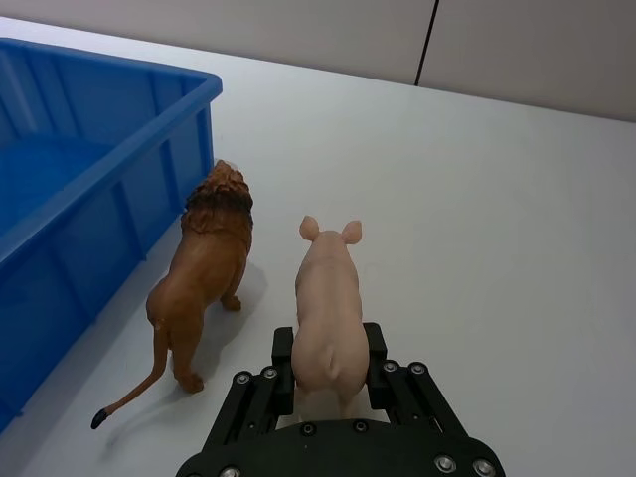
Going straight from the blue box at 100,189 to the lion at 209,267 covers 2.4 inches.
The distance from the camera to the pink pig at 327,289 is 6.4 inches.
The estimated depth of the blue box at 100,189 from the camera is 6.8 inches.
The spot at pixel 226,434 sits 4.6 inches from the camera.
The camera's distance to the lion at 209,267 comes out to 6.5 inches.
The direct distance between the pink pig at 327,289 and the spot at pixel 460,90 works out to 16.8 inches.
